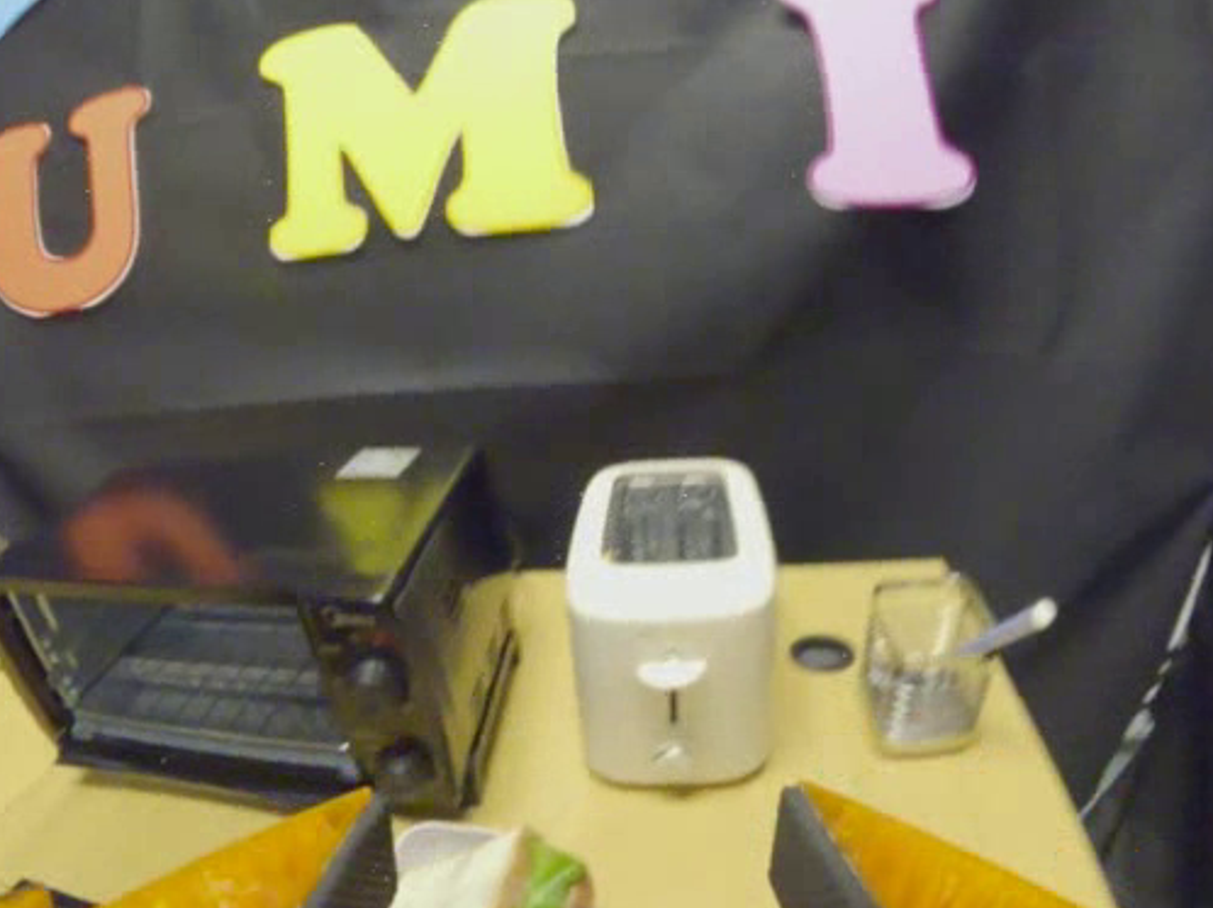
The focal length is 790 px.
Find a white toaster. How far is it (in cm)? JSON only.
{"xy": [675, 558], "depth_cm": 44.7}
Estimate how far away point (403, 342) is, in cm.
79.1
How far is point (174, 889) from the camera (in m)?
0.10
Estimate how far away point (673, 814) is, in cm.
42.6
